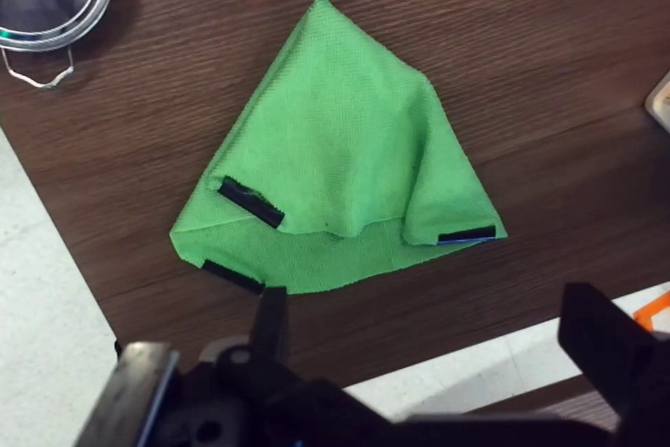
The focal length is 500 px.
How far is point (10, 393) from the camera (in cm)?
120.1
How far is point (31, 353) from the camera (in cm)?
117.2
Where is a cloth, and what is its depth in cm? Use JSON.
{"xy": [339, 152], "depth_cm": 31.9}
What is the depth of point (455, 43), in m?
0.33
